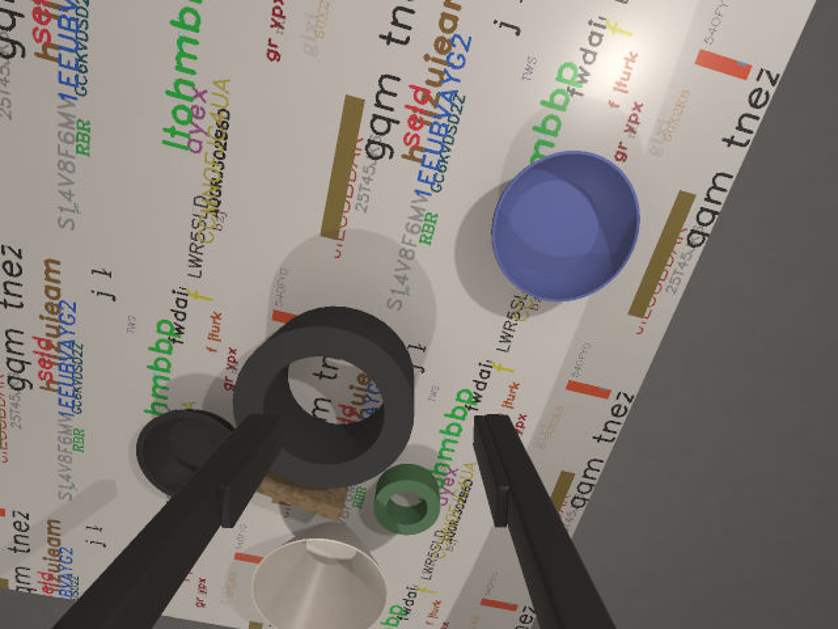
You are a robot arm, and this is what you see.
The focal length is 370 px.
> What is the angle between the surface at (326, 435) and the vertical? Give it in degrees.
0
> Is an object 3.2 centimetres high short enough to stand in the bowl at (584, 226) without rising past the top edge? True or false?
false
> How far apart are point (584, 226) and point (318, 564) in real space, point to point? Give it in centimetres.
34.5
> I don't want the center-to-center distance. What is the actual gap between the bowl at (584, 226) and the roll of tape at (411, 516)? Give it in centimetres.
16.3
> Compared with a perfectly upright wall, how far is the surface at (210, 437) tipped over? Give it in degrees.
90
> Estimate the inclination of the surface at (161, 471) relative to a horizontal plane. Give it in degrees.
64
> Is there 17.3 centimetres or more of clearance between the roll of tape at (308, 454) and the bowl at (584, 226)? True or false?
false
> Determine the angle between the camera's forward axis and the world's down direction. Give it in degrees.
16
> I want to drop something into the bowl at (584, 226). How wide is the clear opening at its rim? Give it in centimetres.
8.5
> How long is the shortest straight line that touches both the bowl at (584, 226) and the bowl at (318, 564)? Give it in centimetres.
21.5
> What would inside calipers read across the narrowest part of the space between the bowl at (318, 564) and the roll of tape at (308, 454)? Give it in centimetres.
4.6
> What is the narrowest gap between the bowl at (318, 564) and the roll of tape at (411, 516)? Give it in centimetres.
1.9
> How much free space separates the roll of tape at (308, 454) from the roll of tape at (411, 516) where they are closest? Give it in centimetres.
3.0
